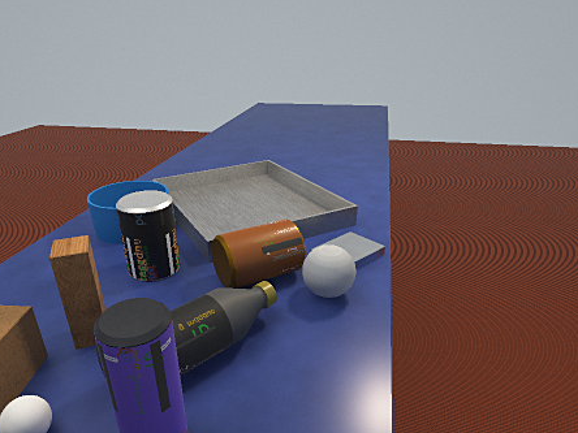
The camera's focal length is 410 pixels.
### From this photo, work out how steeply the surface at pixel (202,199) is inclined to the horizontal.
about 0 deg

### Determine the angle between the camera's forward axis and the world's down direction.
about 66 deg

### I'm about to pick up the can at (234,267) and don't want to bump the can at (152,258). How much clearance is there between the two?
about 2.0 inches

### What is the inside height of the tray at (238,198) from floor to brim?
about 1.2 inches

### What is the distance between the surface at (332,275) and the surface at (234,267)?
about 4.7 inches

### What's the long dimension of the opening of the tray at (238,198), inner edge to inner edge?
about 12.1 inches

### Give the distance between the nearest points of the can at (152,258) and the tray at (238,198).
about 1.6 inches

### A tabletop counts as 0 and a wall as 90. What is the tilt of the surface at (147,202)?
about 1 deg

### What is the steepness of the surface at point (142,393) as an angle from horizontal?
about 90 deg

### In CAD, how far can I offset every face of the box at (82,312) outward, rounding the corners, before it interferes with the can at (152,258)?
about 3.4 inches

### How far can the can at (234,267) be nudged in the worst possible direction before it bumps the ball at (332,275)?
about 0.4 inches

